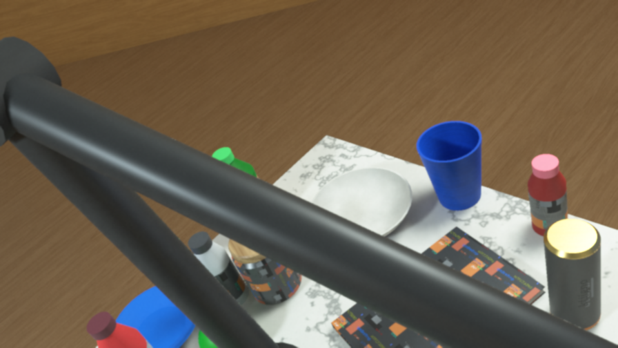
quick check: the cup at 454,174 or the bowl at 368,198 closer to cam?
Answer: the cup
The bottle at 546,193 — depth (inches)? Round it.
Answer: 28 in
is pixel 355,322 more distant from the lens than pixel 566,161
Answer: nope
